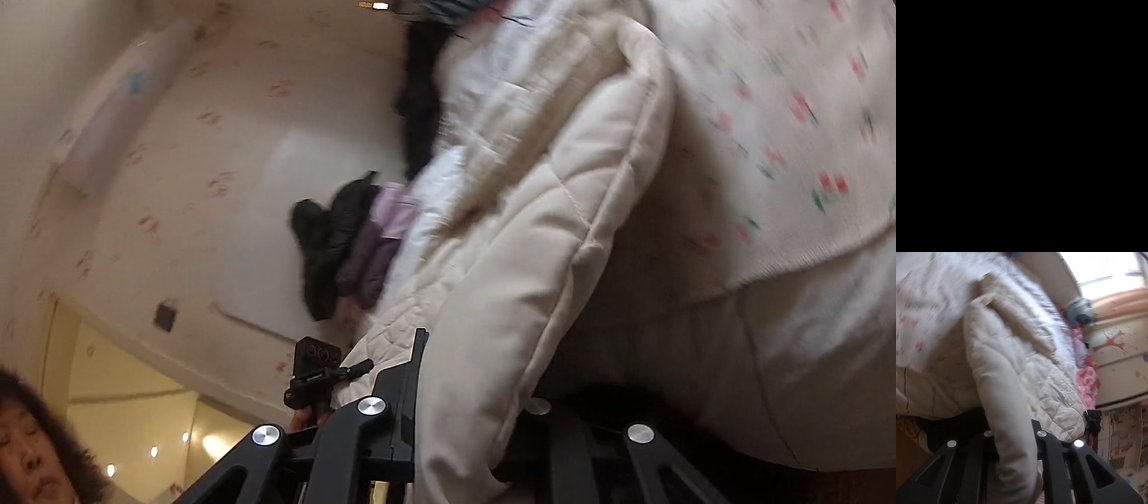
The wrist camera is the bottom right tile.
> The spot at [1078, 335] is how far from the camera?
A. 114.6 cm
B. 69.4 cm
A
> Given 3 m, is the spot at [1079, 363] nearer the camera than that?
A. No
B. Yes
B
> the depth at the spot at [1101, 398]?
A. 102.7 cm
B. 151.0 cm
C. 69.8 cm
B
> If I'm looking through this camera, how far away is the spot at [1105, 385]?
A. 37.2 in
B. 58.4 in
B
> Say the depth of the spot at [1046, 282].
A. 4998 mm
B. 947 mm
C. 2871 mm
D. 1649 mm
B
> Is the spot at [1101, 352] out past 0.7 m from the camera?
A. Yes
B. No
A
